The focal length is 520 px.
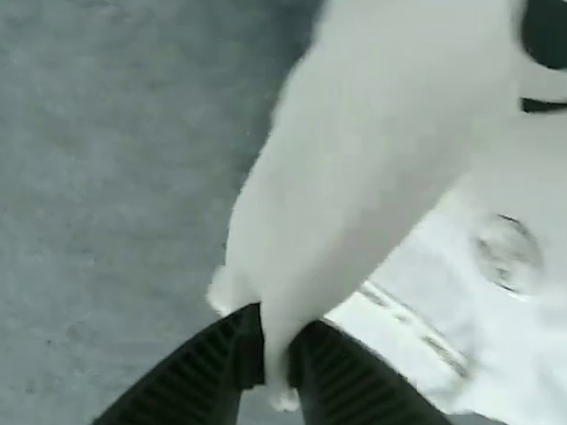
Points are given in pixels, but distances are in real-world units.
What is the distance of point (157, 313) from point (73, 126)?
0.11 m

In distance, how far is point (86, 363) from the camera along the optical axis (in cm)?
30.6

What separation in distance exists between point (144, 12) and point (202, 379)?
0.20m

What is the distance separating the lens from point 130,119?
0.871 ft

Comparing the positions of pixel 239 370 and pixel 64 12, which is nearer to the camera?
pixel 239 370

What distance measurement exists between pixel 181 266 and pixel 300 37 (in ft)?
0.41

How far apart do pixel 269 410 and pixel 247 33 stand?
18.4cm

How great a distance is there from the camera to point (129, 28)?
257 millimetres

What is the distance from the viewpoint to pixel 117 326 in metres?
0.29

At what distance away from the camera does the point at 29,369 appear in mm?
324

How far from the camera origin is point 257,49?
23.5cm

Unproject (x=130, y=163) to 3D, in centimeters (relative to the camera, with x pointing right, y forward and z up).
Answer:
(-7.7, 27.0, 2.5)

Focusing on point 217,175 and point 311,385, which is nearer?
point 311,385

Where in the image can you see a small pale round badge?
[505,254]

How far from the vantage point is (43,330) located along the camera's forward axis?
31.3cm

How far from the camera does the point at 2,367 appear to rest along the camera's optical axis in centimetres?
33.2

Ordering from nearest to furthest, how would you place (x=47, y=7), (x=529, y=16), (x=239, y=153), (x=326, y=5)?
(x=529, y=16) → (x=326, y=5) → (x=239, y=153) → (x=47, y=7)

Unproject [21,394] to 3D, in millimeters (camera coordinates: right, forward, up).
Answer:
(-163, 331, -113)
